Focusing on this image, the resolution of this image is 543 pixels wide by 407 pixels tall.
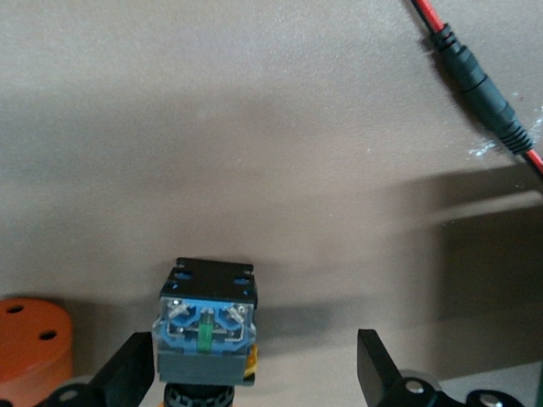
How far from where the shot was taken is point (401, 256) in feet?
0.511

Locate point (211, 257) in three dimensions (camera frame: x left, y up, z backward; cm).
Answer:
(2.5, -2.3, -14.8)

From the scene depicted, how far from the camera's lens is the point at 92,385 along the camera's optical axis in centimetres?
11.3

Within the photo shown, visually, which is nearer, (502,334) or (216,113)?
(216,113)

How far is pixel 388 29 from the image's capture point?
122 millimetres

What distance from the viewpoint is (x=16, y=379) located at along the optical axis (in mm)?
117

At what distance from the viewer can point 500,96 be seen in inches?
5.00

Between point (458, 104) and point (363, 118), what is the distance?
3.8 cm

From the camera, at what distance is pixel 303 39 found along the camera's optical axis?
12.1cm

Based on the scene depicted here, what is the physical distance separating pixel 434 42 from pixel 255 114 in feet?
0.221

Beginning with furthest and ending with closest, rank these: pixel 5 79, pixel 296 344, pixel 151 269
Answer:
pixel 296 344, pixel 151 269, pixel 5 79

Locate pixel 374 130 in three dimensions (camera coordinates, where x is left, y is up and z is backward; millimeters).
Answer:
(-40, 28, -135)

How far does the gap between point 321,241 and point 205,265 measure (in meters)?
0.049

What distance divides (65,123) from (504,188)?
175mm

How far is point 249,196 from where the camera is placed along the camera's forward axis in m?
0.140

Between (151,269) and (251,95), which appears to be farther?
(151,269)

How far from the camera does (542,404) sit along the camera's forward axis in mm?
118
